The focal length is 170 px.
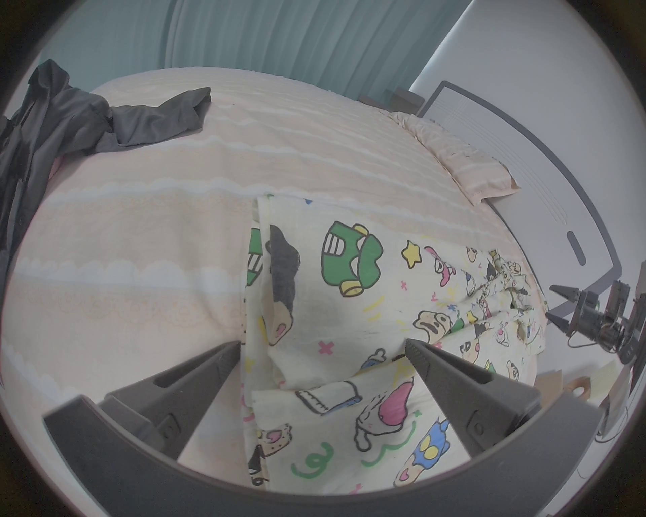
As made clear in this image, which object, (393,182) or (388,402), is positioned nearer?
(388,402)

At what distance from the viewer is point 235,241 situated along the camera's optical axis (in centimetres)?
10.2

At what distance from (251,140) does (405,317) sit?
0.767 feet

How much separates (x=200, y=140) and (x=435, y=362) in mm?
267

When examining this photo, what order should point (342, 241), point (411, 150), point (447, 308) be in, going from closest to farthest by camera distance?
point (342, 241) < point (447, 308) < point (411, 150)

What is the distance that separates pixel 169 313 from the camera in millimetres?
69

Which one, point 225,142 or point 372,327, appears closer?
point 372,327

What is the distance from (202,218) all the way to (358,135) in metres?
0.36

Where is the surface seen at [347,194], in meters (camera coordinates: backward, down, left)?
(-0.176, -0.067, -0.026)

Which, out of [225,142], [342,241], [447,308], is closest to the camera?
[342,241]

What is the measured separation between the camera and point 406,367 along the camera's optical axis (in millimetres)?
86

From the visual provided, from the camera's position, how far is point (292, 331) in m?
0.08

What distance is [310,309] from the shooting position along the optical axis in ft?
0.29

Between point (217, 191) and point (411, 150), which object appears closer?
point (217, 191)

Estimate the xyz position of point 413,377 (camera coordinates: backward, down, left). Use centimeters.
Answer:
(-8.6, 7.3, -5.5)

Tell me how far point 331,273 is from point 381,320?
44 millimetres

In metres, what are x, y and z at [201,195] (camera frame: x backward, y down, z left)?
(-0.110, -0.047, 0.090)

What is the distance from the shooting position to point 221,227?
0.341 ft

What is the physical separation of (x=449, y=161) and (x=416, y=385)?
0.77 meters

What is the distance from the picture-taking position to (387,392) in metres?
0.08

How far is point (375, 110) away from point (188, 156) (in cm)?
106.6

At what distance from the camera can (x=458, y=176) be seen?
1.661ft

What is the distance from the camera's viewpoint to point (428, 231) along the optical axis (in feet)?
0.67
